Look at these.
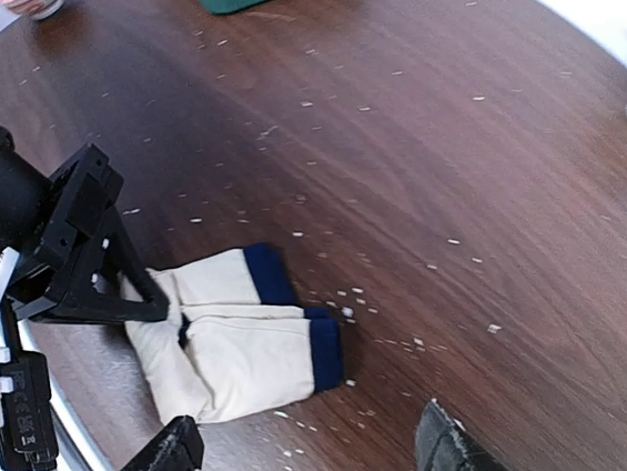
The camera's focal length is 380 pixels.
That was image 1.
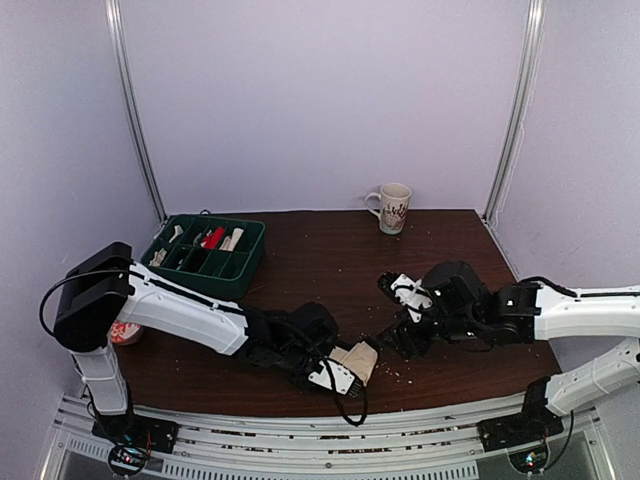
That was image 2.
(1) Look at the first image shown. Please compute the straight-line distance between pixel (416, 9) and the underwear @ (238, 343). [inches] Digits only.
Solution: 15.3
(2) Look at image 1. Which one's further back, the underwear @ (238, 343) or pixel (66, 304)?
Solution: underwear @ (238, 343)
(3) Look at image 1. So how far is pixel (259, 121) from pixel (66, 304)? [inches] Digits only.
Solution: 8.1
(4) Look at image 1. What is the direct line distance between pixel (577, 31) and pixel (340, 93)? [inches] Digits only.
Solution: 15.3
